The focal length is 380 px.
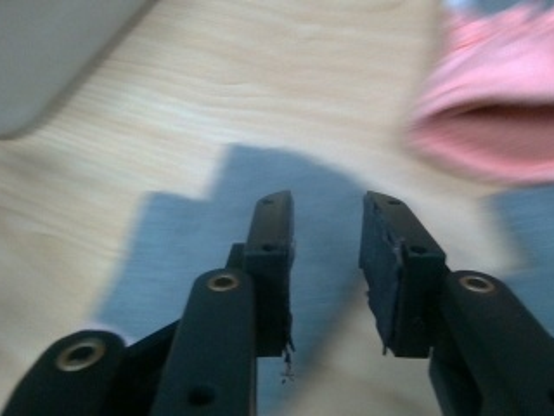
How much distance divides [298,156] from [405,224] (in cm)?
11.0

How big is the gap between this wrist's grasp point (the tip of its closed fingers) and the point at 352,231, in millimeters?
52

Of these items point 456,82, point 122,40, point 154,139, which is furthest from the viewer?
point 122,40

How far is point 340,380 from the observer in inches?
5.36

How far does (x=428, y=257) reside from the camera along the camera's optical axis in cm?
7.3

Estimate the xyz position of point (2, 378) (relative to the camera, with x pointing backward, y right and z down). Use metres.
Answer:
(-0.165, -0.118, 0.073)

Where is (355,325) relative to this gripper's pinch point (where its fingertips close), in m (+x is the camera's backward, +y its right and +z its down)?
(-0.032, 0.018, 0.039)

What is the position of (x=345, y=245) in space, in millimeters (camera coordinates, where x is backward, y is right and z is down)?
(-159, 29, 16)

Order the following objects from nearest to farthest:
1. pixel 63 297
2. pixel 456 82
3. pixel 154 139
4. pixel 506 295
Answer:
pixel 506 295, pixel 456 82, pixel 63 297, pixel 154 139

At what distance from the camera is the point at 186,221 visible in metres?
0.18

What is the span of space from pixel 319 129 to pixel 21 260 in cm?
16.6

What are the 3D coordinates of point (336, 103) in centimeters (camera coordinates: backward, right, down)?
(-20.4, 3.3, -5.7)

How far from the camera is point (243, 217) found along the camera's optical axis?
17.5 centimetres

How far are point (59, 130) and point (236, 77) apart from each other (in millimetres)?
116

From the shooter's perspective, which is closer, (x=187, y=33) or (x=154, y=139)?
(x=154, y=139)

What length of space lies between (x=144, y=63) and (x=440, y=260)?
24.5 cm

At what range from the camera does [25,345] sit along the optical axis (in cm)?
17.0

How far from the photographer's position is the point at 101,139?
22.7 cm

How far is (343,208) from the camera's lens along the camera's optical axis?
0.546ft

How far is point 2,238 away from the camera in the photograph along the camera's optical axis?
0.20 meters

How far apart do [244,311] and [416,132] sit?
0.12m

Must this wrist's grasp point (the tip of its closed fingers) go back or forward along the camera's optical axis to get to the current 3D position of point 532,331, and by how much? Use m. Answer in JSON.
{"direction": "back", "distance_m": 0.055}

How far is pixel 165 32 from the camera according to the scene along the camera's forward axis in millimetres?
270

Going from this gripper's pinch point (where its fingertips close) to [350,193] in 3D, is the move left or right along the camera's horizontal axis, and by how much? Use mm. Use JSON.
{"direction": "right", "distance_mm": 21}

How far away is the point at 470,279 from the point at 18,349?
18.8 cm

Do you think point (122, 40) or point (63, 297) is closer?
point (63, 297)

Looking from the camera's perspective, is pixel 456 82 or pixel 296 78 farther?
pixel 296 78
